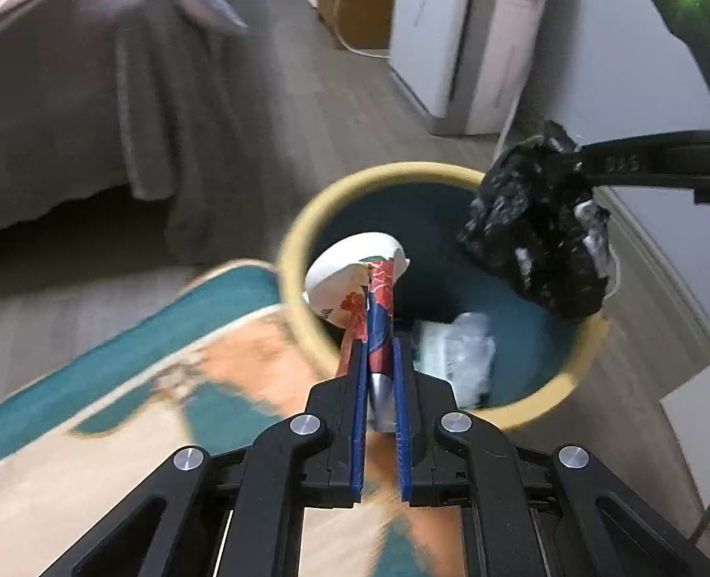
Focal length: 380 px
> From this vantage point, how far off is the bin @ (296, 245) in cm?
28.8 cm
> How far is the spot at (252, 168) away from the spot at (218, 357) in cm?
59.9 cm
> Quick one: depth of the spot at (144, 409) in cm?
23.1 cm
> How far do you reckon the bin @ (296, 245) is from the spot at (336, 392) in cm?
20.5 cm
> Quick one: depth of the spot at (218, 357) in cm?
25.7 cm
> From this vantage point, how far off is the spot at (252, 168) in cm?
76.0 cm
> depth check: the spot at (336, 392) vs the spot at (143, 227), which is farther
The spot at (143, 227)
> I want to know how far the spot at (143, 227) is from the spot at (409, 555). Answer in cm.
69.5 cm
